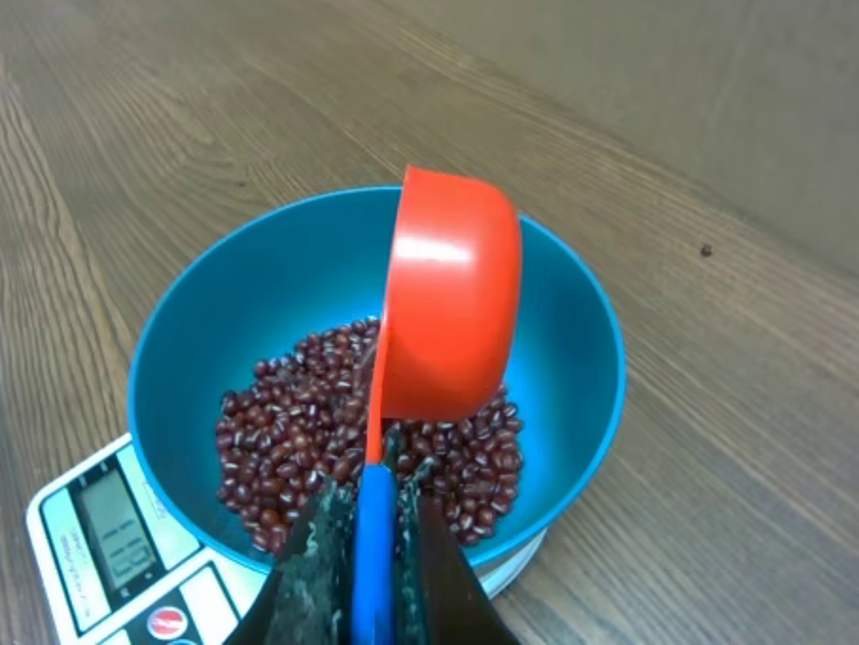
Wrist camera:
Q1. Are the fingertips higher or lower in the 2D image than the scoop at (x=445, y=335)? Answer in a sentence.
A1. In the 2D image, the fingertips appear lower than the scoop at (x=445, y=335).

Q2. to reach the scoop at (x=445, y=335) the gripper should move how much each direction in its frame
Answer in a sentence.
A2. In gripper coordinates, the offset from the fingertips to the scoop at (x=445, y=335) is 1.1 centimetres to the right, 1.0 centimetres up and 4.4 centimetres forward.

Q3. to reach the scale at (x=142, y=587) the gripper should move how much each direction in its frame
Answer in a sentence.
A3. In gripper coordinates, the offset from the fingertips to the scale at (x=142, y=587) is 10.0 centimetres to the left, 13.4 centimetres down and 10.2 centimetres forward.

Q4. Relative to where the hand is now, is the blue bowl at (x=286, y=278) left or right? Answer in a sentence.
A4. The blue bowl at (x=286, y=278) is positioned to the gripper's left.

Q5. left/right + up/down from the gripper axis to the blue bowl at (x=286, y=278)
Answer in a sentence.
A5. The gripper should go 4.9 centimetres to the left and 3.6 centimetres down.

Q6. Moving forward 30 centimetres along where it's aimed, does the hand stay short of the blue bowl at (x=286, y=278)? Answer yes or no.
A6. no

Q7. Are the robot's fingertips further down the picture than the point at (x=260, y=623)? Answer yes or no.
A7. No.

